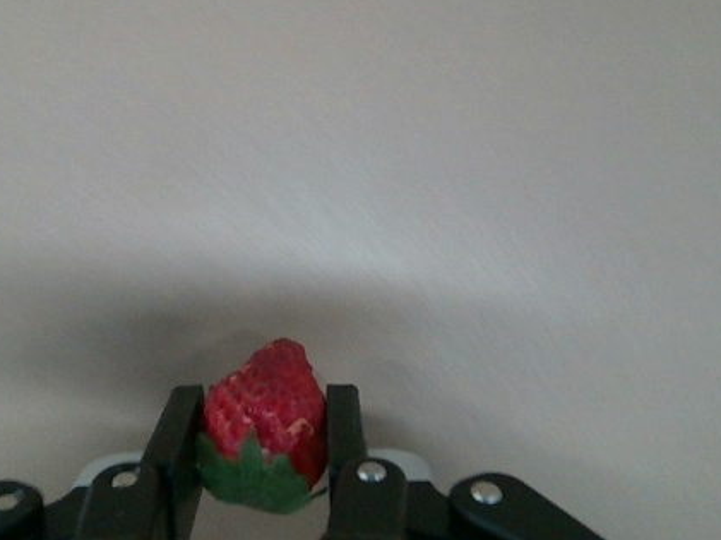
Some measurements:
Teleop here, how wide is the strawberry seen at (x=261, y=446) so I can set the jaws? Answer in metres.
0.026

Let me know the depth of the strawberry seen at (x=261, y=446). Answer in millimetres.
136

